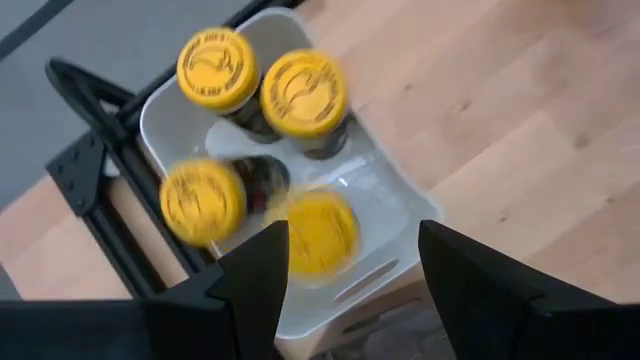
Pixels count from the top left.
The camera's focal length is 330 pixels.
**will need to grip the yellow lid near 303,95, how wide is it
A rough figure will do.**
I'd estimate 2 inches.

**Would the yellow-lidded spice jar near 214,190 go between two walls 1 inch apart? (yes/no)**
No

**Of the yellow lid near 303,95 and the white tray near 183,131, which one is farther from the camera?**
The white tray, I'd say.

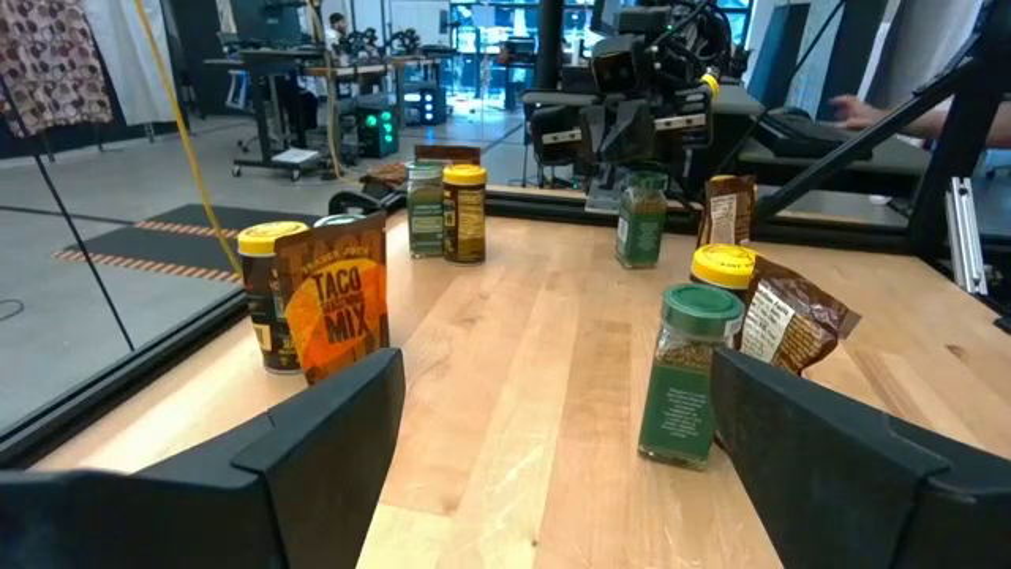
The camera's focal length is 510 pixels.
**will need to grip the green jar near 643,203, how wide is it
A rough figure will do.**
I'd estimate 2 inches.

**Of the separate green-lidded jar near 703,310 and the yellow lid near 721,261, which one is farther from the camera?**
The yellow lid, I'd say.

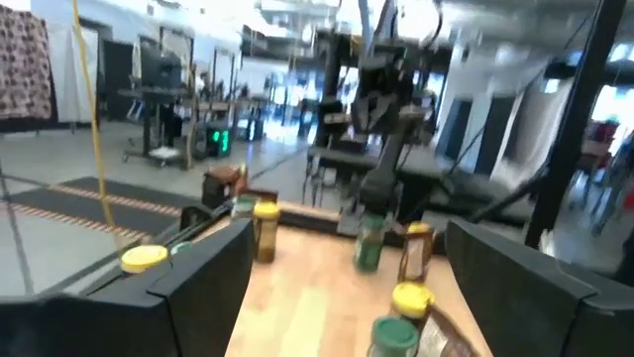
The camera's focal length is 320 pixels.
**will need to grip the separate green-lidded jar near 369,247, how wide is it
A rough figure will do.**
I'd estimate 2 inches.

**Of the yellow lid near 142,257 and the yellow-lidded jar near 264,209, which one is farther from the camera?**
The yellow-lidded jar, I'd say.

